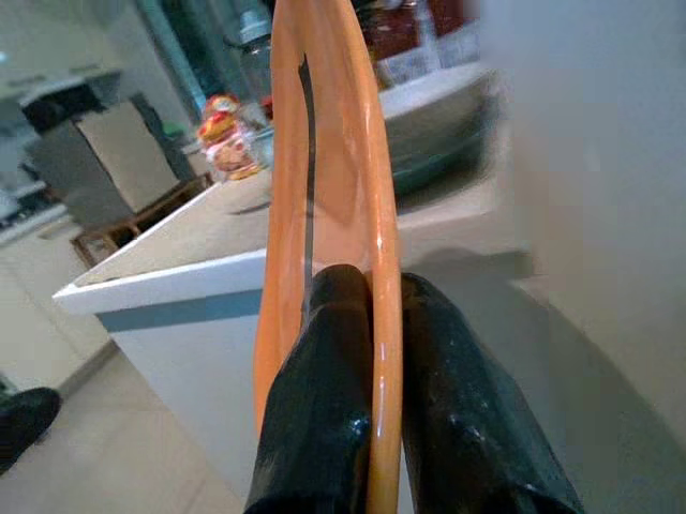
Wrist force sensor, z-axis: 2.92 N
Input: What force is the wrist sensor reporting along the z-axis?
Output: The wrist sensor reports 2.92 N along the z-axis.
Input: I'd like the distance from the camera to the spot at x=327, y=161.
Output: 0.146 meters
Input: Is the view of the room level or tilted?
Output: Tilted
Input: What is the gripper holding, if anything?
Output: It is holding a glossy orange item with a raised rim and a dark slit.
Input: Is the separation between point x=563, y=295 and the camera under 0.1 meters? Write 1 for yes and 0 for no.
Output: 0
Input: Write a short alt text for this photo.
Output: A wrist-camera view of a robot gripper beside a white-edged counter in a kitchen-like room.
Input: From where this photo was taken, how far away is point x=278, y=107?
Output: 0.206 meters
